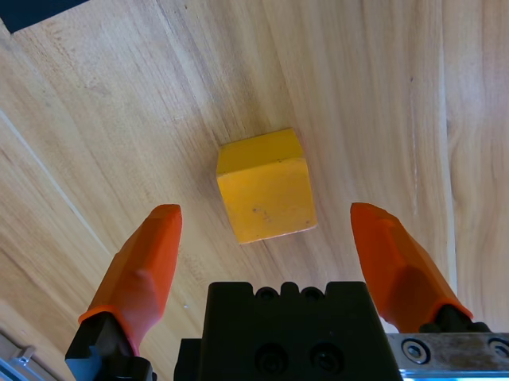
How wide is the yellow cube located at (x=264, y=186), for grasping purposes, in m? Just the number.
0.04
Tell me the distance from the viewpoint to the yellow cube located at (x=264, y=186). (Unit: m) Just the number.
0.14
